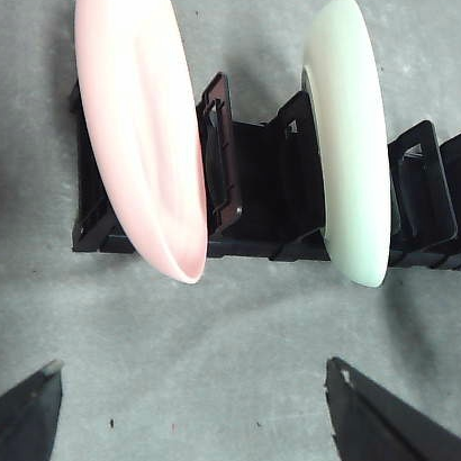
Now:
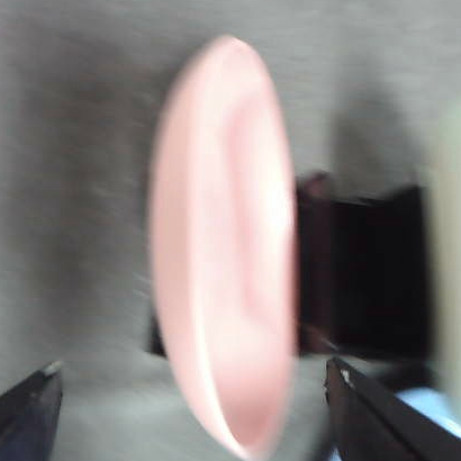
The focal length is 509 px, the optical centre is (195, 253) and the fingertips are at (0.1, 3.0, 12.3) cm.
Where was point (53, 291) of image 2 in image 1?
out of view
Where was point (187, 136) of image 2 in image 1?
out of view
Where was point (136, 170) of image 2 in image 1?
[50, 89]
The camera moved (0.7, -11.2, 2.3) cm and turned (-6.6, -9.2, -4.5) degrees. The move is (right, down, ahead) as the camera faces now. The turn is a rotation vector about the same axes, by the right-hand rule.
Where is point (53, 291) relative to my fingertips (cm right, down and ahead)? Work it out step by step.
In image 1: out of view, so can't triangulate
Depth: about 32.0 cm
Right of the camera = (x - centre x) * depth / focal length = (53 - 195) * 32.0 / 509 = -8.9 cm
Down from the camera = (y - centre y) * depth / focal length = (291 - 253) * 32.0 / 509 = 2.4 cm
Offset = (right, down, depth) - fingertips = (-8.9, 2.4, 32.0) - (0.1, 3.0, 12.3) = (-9.0, -0.6, 19.7) cm
Is that point where the fingertips would close? no
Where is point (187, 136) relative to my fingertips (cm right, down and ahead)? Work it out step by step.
In image 1: out of view, so can't triangulate
Depth: about 19.2 cm
Right of the camera = (x - centre x) * depth / focal length = (187 - 195) * 19.2 / 509 = -0.3 cm
Down from the camera = (y - centre y) * depth / focal length = (136 - 253) * 19.2 / 509 = -4.4 cm
Offset = (right, down, depth) - fingertips = (-0.3, -4.4, 19.2) - (0.1, 3.0, 12.3) = (-0.4, -7.4, 6.9) cm
Is that point where the fingertips would close? no
